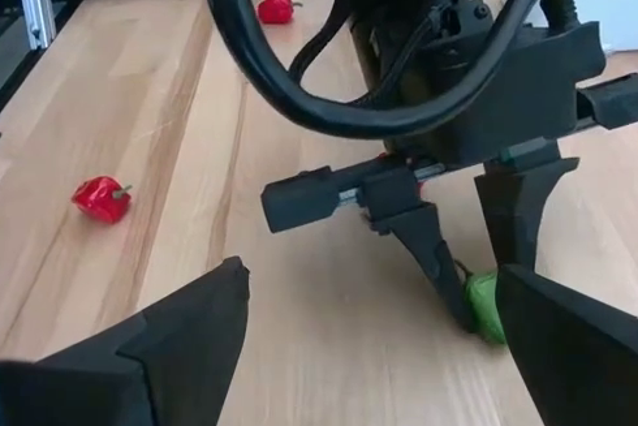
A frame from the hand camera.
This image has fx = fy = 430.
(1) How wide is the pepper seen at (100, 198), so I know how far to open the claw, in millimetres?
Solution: Approximately 33 millimetres.
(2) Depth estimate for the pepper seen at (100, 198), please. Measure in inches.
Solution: Approximately 10.7 inches.
